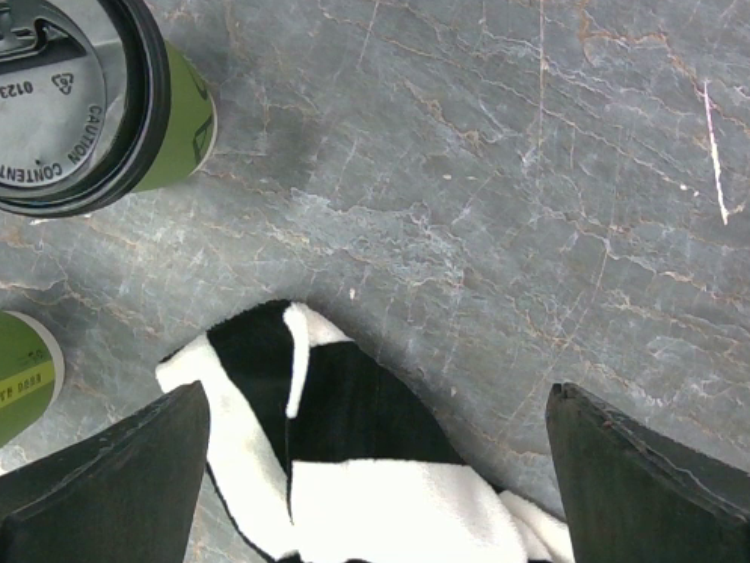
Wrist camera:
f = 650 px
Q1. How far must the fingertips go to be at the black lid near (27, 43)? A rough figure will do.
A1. About 16 centimeters.

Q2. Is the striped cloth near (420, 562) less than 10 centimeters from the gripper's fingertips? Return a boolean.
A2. false

